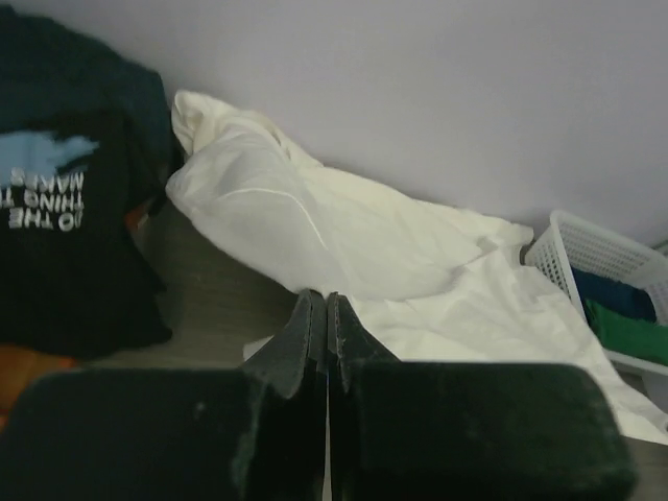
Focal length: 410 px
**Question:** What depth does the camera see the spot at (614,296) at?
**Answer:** 29.0 in

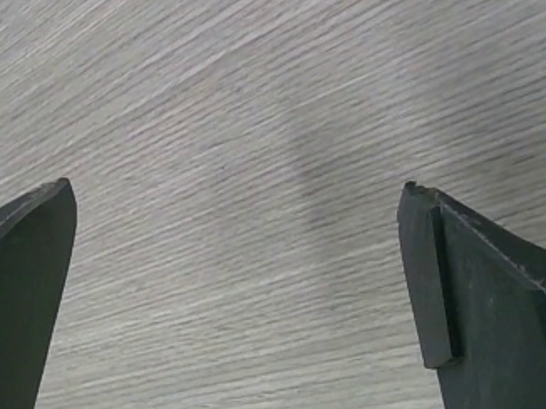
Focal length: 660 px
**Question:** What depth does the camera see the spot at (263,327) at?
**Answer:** 9.3 in

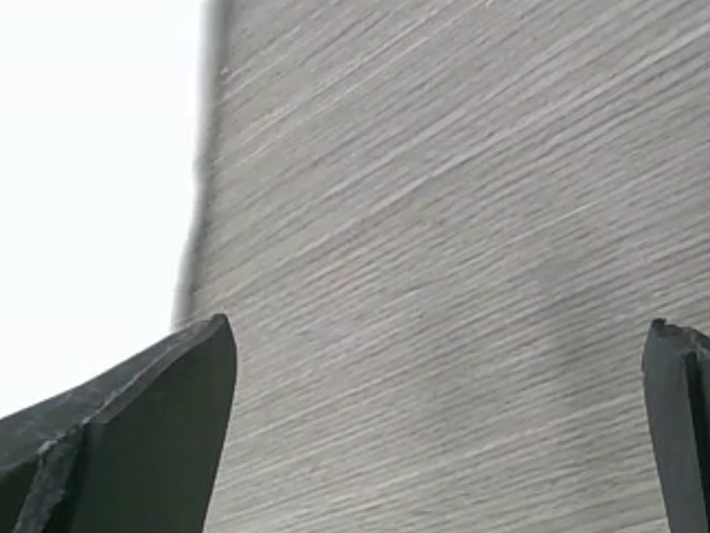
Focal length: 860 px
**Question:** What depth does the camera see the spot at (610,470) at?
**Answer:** 8.5 in

